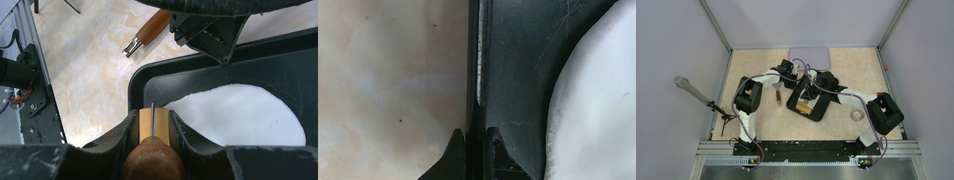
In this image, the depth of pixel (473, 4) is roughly 130 millimetres.
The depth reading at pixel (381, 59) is 130 millimetres.
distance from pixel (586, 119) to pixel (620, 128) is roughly 24 millimetres
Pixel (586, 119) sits 164 millimetres from the camera.
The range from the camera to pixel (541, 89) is 161 millimetres.
